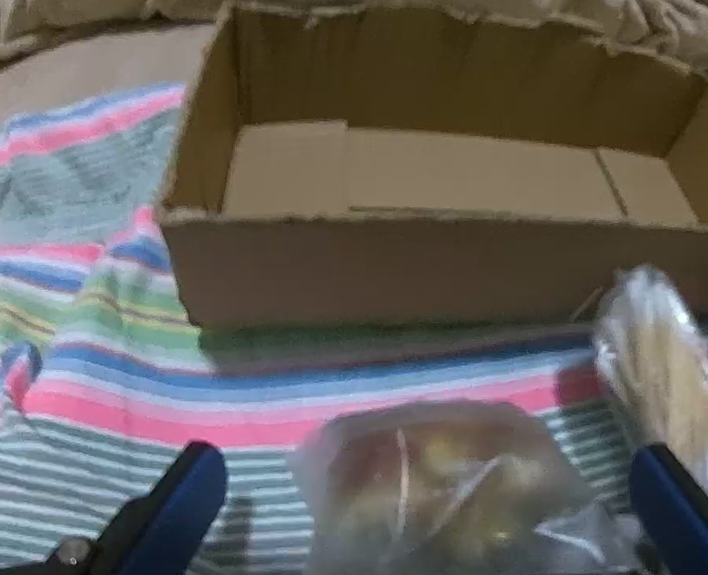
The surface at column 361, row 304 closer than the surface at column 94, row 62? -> yes
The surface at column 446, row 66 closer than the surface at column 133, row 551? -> no
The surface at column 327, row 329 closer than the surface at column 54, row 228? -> yes
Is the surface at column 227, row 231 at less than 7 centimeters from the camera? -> no
